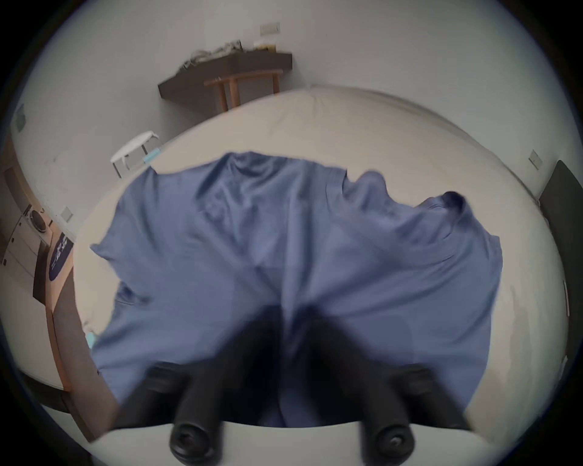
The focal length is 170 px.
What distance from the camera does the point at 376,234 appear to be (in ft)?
0.441

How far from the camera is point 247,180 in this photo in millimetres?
190

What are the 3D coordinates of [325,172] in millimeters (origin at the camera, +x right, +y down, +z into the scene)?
(39, -71, 190)

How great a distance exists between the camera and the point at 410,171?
0.226 metres

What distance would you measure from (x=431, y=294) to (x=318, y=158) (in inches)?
8.74

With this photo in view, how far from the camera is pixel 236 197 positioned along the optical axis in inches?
6.61

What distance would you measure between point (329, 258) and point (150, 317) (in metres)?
0.157

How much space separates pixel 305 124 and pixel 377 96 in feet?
2.639

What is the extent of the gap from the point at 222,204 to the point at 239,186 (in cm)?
3.1

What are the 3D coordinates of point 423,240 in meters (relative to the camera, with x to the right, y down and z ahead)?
(0.124, 0.006, 0.134)

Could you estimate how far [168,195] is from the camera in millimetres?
185

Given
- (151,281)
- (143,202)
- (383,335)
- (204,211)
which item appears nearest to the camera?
(383,335)

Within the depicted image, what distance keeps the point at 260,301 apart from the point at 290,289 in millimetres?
23

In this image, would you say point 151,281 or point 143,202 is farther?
point 143,202

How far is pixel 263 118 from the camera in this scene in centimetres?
36.1

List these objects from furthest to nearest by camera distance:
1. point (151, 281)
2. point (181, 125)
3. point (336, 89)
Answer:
1. point (181, 125)
2. point (336, 89)
3. point (151, 281)

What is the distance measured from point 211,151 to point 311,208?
236 mm

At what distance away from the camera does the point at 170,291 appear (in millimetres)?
116

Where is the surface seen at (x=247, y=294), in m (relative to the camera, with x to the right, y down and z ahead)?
(-0.032, 0.044, 0.117)

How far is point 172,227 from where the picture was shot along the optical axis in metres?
0.155

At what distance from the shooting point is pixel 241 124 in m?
0.343

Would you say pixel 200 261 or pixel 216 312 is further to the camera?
pixel 200 261

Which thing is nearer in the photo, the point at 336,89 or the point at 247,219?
the point at 247,219
